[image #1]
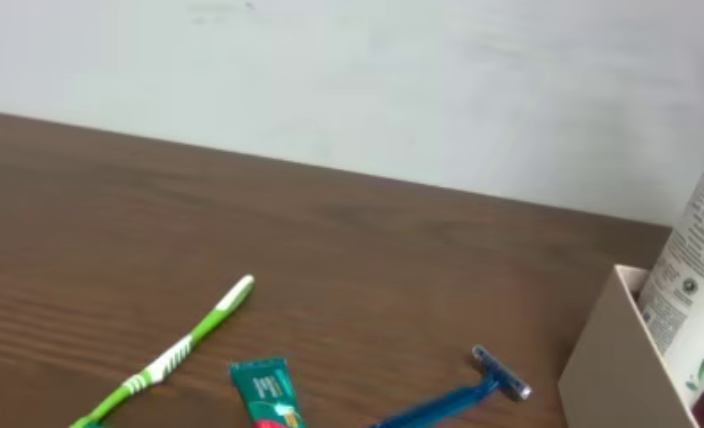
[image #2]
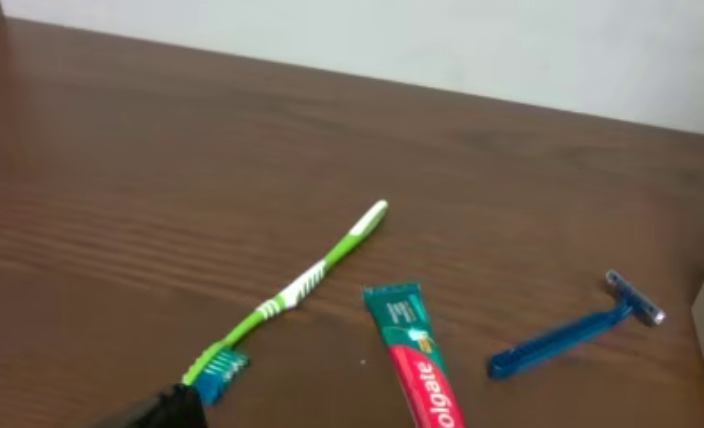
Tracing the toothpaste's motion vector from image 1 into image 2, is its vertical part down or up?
up

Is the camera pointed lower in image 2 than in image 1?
yes

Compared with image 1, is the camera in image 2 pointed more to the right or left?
left

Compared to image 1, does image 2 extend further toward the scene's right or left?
left

